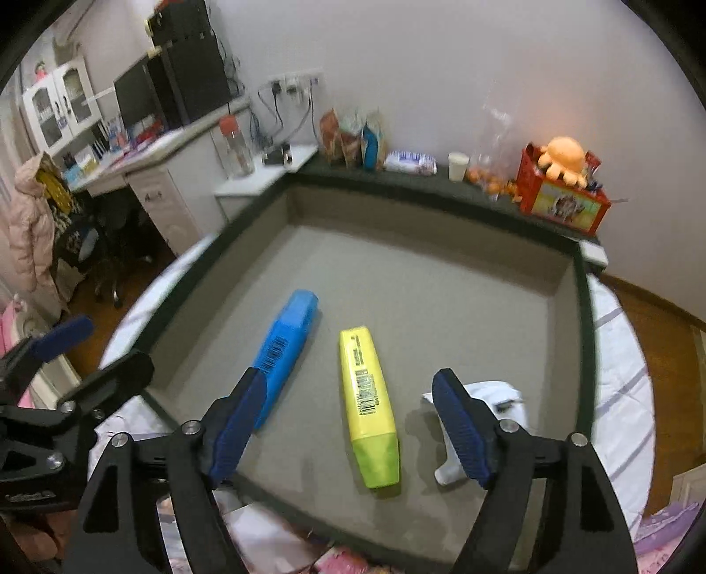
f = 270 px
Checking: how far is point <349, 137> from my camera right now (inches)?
34.1 inches
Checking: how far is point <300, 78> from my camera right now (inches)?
31.2 inches
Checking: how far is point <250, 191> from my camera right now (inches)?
35.0 inches
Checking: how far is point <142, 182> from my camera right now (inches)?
29.1 inches
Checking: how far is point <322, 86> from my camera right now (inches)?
32.0 inches
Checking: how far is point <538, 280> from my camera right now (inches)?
7.9 inches
